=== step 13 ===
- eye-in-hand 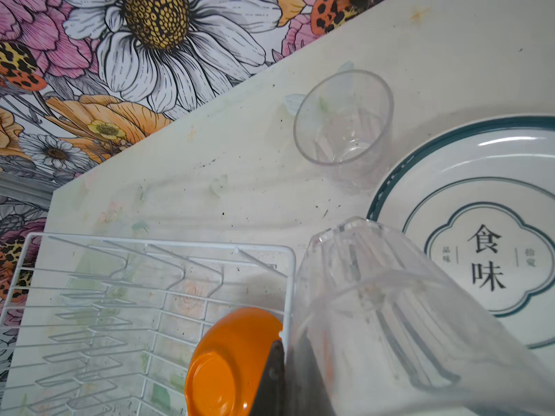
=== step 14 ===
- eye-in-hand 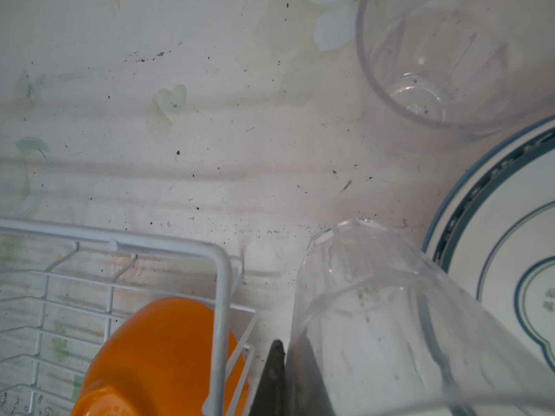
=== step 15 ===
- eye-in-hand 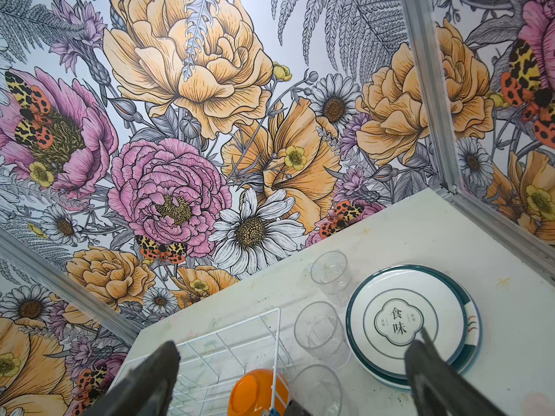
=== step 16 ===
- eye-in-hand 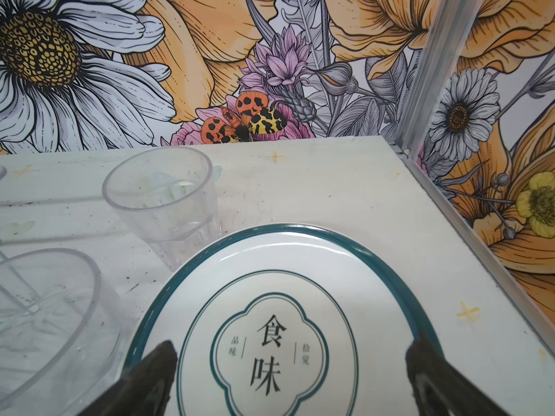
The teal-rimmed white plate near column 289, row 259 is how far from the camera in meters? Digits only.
0.197
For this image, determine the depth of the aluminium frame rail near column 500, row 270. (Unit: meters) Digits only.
0.274
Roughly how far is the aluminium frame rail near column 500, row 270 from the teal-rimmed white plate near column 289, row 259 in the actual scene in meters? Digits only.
0.285
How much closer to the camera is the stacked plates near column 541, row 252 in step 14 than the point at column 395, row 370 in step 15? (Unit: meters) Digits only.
0.201
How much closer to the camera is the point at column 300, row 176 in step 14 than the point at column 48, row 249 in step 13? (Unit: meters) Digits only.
0.414
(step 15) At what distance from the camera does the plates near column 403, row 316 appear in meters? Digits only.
0.372
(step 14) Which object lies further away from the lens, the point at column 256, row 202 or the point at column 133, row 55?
point at column 133, row 55
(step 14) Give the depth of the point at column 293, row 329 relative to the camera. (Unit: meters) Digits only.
0.178
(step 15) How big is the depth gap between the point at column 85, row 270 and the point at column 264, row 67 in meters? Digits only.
0.271
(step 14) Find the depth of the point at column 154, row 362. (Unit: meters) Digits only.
0.138
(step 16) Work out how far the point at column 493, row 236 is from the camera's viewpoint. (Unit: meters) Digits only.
0.293
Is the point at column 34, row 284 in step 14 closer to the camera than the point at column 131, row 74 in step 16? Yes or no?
yes
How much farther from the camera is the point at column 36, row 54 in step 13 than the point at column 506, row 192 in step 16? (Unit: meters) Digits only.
0.112
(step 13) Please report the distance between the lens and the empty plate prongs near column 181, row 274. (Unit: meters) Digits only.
0.358
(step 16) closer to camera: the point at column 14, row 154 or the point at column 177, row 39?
point at column 177, row 39
